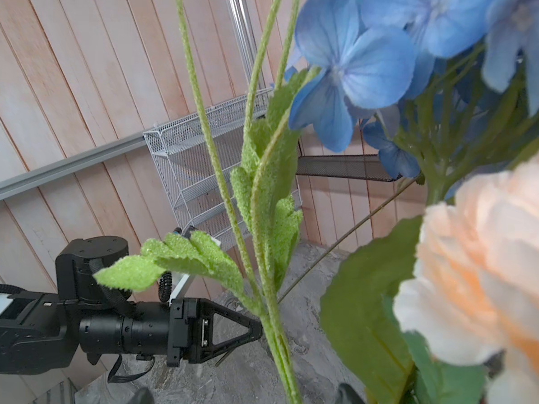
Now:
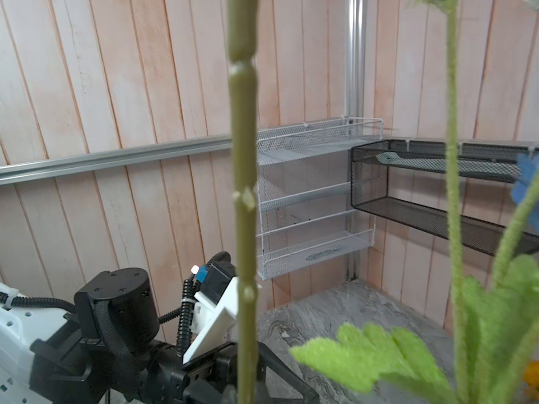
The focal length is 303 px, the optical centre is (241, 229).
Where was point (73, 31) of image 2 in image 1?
out of view
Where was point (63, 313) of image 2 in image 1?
moved
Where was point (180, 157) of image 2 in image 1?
[95, 165]
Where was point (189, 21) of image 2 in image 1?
[68, 29]
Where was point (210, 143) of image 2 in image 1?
[123, 144]
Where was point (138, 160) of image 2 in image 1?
[52, 177]
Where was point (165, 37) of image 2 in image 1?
[46, 50]
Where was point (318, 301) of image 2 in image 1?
hidden
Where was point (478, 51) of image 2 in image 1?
hidden
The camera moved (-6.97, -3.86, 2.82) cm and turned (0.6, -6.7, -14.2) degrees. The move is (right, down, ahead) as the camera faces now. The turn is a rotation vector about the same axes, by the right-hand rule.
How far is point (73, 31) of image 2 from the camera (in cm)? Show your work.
In image 1: out of view, so can't triangulate
Estimated depth ≈ 56.3 cm
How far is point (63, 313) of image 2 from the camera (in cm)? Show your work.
In image 1: it moved, so can't triangulate
Estimated depth ≈ 35.7 cm
